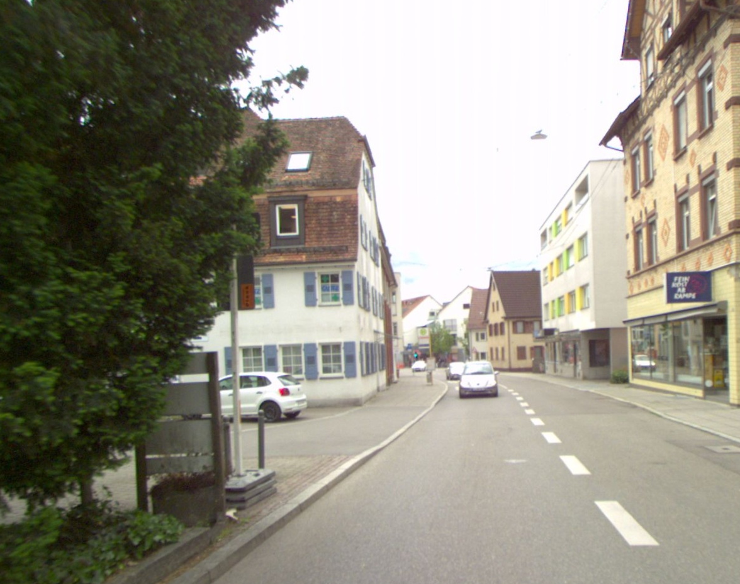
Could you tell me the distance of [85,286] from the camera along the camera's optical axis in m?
3.44

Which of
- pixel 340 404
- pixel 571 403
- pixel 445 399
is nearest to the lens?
pixel 571 403

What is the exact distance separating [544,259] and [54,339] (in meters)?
48.7

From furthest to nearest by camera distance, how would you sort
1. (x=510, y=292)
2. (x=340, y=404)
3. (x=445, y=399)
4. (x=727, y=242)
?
(x=510, y=292), (x=445, y=399), (x=340, y=404), (x=727, y=242)

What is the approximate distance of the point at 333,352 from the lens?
22.1m

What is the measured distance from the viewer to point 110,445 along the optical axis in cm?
330

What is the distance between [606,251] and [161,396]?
3133cm

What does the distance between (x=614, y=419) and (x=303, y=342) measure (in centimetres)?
1180

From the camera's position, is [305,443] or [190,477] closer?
[190,477]

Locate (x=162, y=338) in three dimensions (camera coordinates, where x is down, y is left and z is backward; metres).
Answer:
(0.32, 1.27, -3.83)

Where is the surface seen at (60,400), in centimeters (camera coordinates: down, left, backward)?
(61, 164, -331)

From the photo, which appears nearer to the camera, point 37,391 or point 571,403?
point 37,391

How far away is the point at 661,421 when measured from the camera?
13892mm

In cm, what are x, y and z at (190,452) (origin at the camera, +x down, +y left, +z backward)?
(145, 156, -524)

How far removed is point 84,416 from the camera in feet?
10.3

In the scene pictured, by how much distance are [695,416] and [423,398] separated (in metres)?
12.4

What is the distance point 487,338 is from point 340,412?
53945 millimetres

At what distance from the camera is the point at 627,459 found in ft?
29.0

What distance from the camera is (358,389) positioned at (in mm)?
21613

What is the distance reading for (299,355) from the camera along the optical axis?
2252 cm

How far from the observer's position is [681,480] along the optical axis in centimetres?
716

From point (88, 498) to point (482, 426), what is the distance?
12491 millimetres

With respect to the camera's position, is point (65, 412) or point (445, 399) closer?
point (65, 412)
